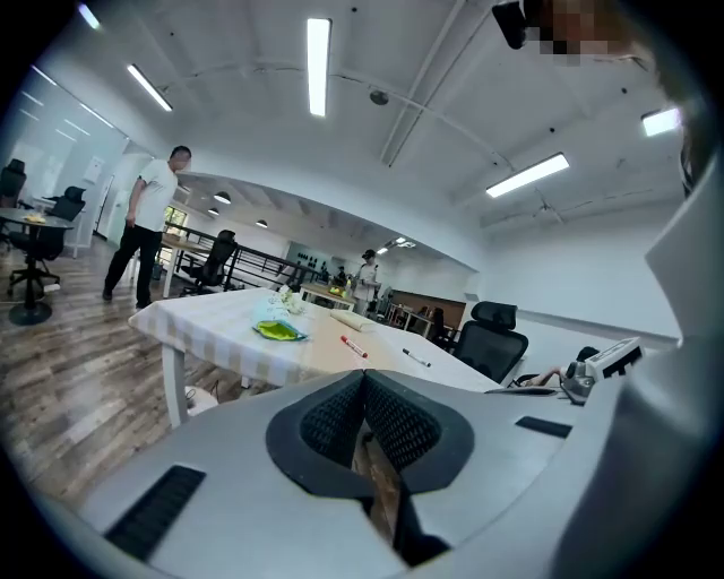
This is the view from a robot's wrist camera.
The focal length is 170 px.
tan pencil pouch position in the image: (348,321)
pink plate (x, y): Not in frame.
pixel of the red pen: (353,346)
